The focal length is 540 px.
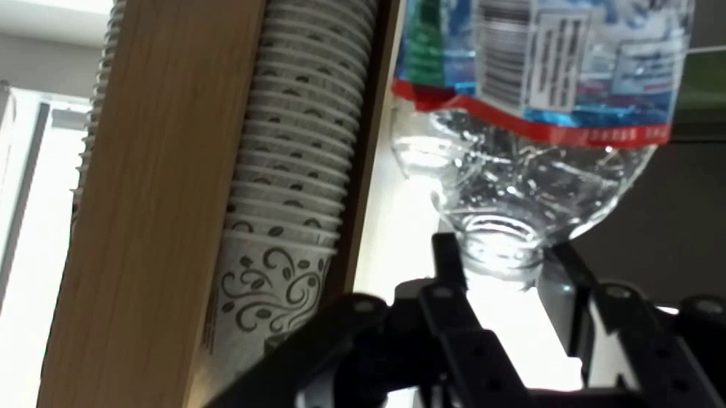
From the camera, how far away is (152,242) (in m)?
0.329

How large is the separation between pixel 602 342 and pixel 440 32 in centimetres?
7.8

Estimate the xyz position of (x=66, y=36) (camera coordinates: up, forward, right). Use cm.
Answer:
(31.1, 104.0, -54.7)

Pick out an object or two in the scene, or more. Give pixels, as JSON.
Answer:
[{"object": "bottle", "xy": [544, 58]}]

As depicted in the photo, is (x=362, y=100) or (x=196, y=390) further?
(x=362, y=100)

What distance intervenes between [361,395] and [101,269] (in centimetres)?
26.4

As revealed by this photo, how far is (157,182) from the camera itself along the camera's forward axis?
13.11 inches

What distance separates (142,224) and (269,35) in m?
0.138

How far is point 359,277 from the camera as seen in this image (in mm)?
373

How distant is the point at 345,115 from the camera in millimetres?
345

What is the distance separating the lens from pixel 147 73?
0.344 m

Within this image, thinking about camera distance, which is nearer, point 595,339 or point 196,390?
point 595,339

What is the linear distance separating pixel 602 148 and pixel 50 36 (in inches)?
46.19

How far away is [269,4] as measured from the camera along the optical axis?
0.341 m

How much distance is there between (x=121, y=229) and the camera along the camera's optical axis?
33.5 centimetres

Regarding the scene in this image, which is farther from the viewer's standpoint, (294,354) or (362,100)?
(362,100)

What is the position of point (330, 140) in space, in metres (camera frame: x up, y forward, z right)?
(0.040, 0.338, -0.020)

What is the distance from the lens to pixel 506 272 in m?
0.147
